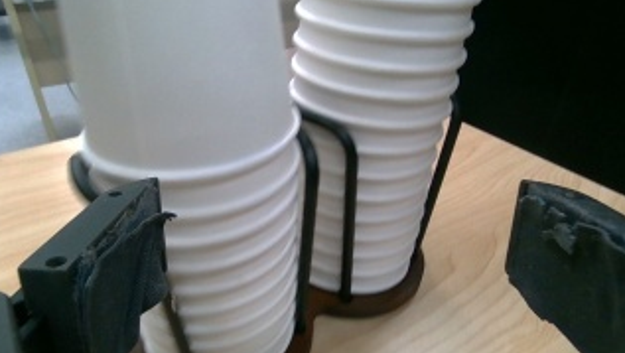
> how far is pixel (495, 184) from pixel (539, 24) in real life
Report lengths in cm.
Approx. 86.3 centimetres.
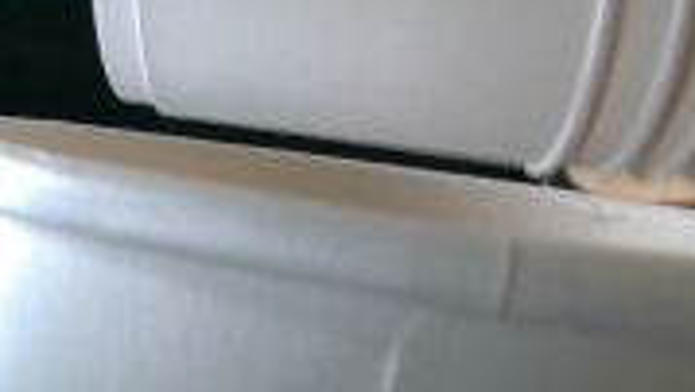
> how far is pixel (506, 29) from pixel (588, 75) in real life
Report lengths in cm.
Approx. 2.0 centimetres.
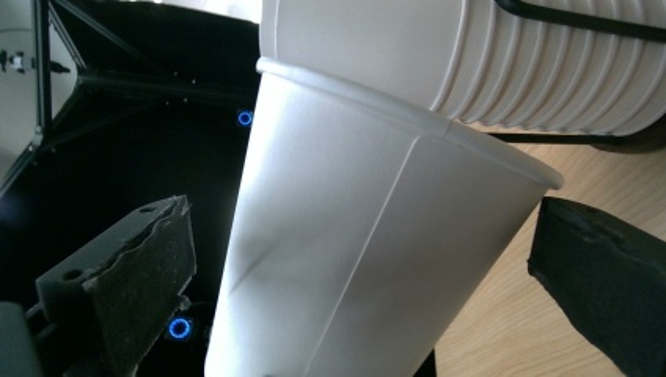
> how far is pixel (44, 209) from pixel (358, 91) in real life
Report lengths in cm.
Approx. 209.5 centimetres.
